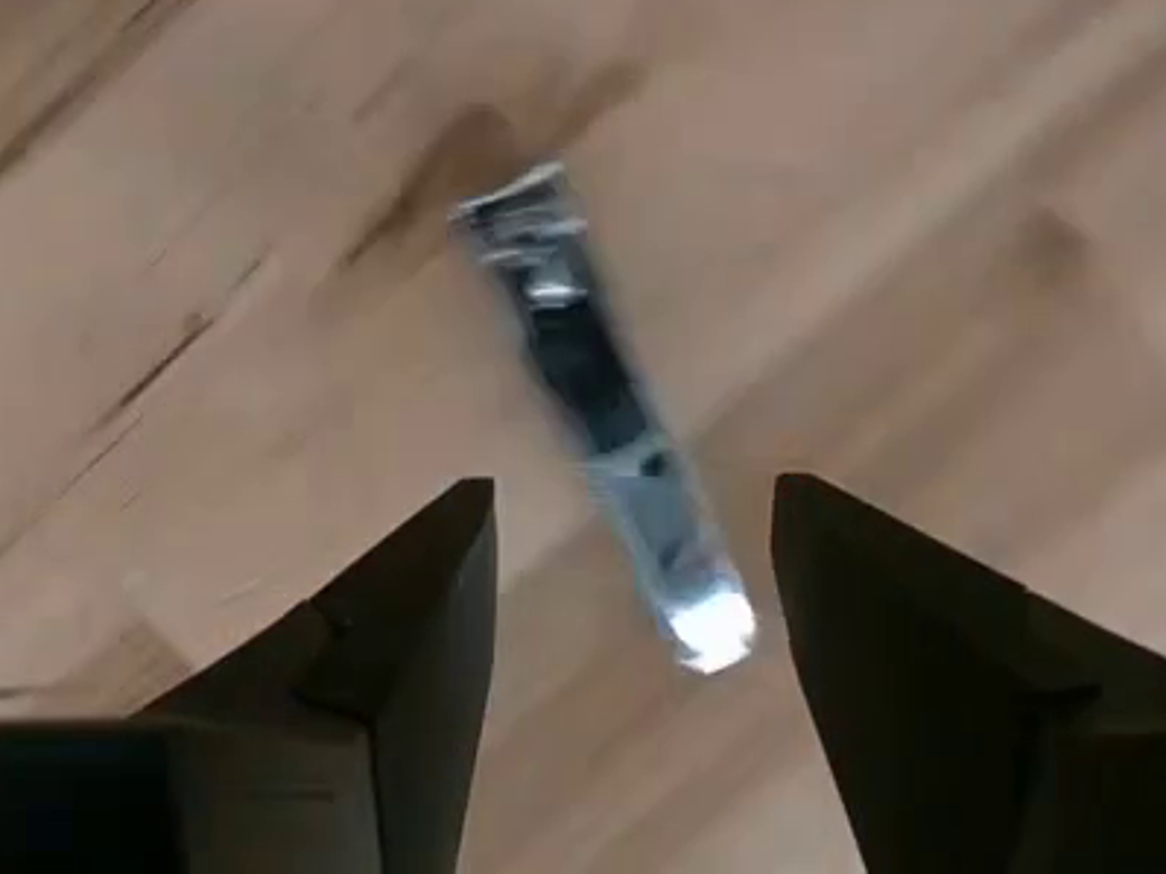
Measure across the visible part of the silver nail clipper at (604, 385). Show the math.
True size ≈ 8.1 cm
Opposite edges: (506, 188), (741, 658)
Size in pixels = sqrt((741 - 506)^2 + (658 - 188)^2) = 525 px
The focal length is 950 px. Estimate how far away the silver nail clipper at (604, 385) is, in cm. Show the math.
Distance from the camera = focal length * true size / size in pixels = 950 * 8.1 / 525 = 14.7 cm
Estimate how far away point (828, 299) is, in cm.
14.6
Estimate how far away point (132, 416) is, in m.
0.134
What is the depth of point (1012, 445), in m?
0.153
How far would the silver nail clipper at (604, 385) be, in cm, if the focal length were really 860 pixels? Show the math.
Distance from the camera = focal length * true size / size in pixels = 860 * 8.1 / 525 = 13.3 cm
